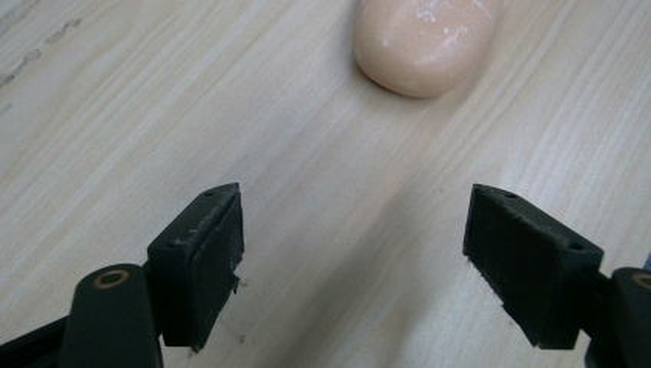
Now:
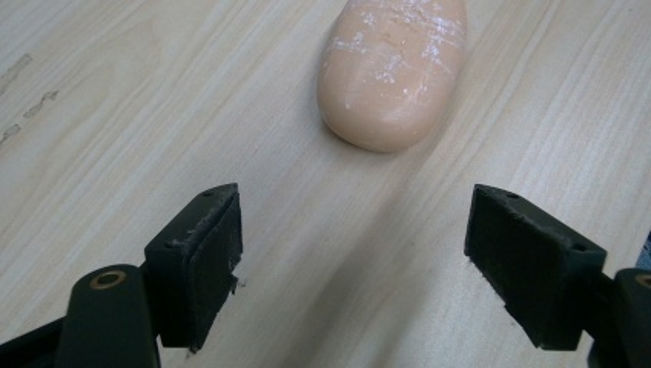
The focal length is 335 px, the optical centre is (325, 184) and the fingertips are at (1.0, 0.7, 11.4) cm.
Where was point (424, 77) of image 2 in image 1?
[465, 18]
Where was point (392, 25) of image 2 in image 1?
out of view
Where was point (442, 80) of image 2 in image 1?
[483, 24]
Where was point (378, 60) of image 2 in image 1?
out of view
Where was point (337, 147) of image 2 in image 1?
[368, 91]
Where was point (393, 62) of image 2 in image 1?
[435, 0]
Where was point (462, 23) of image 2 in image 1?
out of view
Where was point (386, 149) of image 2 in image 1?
[420, 92]
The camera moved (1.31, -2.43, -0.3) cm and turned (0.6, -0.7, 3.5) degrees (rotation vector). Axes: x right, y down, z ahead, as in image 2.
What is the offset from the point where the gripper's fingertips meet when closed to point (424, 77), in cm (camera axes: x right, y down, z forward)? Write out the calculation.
In image 1: (465, 18)
Lens distortion: small
With the camera's turn undone = (465, 18) rotated by (-0.6, 0.7, -3.5) degrees = (459, 13)
Shift in y = 13 - 77 = -64 px
Pixels from centre = 13 - 184 = -171 px
Depth = (focal length * move down - pixels from centre * move ahead) / shift = (335 * (-2.43) - (-171) * (-0.3)) / (-64) = (-814.05 - 51.3) / (-64) = -865.35 / (-64) = 13.5 cm
Right of the camera = (x - centre x) * depth / focal length = (424 - 325) * 13.5 / 335 = 4.0 cm
Down from the camera = (y - centre y) * depth / focal length = (77 - 184) * 13.5 / 335 = -4.3 cm
From the fingertips = (right, down, depth) - fingertips = (4.0, -4.3, 13.5) - (1.0, 0.7, 11.4) = (3.0, -5.0, 2.1) cm
Is that point where the fingertips would close? no
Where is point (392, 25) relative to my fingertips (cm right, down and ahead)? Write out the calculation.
In image 1: out of view, so can't triangulate
Depth by eye ~ 13.8 cm
Right of the camera = (x - centre x) * depth / focal length = (392 - 325) * 13.8 / 335 = 2.8 cm
Down from the camera = (y - centre y) * depth / focal length = (25 - 184) * 13.8 / 335 = -6.5 cm
From the fingertips = (right, down, depth) - fingertips = (2.8, -6.5, 13.8) - (1.0, 0.7, 11.4) = (1.8, -7.2, 2.4) cm
Is that point where the fingertips would close? no
